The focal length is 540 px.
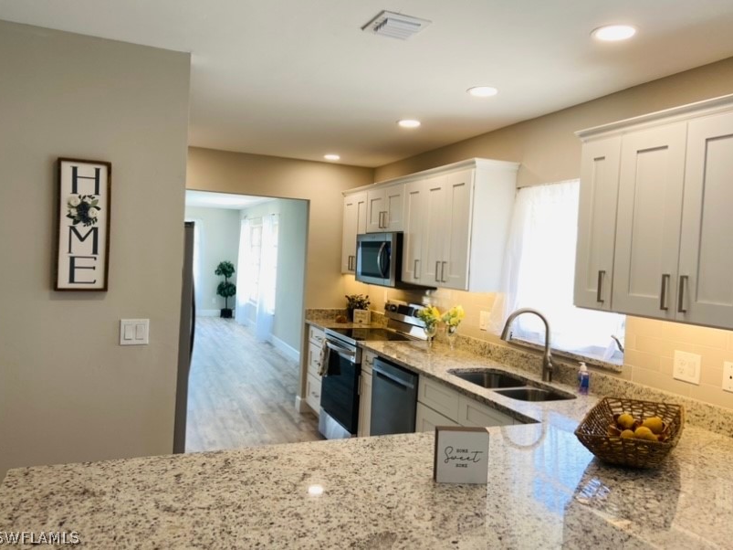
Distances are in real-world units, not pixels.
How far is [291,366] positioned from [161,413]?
4.88 metres

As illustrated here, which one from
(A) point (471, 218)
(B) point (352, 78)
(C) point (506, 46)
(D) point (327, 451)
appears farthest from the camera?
(A) point (471, 218)

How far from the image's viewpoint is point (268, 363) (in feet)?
24.8

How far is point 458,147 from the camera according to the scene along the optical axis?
13.5 ft

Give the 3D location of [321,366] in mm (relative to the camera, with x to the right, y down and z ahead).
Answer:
(-378, 775, 4544)

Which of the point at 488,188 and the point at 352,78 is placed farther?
the point at 488,188

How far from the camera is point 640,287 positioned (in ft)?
7.15

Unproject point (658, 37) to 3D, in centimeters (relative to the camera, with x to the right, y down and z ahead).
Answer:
(113, -92, 207)

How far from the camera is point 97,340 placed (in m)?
2.42

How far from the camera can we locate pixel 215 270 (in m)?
11.7

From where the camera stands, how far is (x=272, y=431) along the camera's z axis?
4701 millimetres

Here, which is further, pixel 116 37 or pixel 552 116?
pixel 552 116

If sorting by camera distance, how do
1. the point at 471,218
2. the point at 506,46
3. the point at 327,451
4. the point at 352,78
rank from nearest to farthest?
the point at 327,451, the point at 506,46, the point at 352,78, the point at 471,218

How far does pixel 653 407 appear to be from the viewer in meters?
2.08

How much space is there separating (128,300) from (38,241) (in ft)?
1.43

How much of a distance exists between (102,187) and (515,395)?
7.76 feet

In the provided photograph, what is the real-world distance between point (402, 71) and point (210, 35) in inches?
35.6

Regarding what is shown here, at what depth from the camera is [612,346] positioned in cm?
277

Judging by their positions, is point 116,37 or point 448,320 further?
point 448,320

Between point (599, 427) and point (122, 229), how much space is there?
2133mm

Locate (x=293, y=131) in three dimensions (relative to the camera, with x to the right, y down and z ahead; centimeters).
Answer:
(-53, -105, 394)

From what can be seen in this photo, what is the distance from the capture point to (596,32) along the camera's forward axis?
2064 mm

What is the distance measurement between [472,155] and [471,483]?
9.41ft
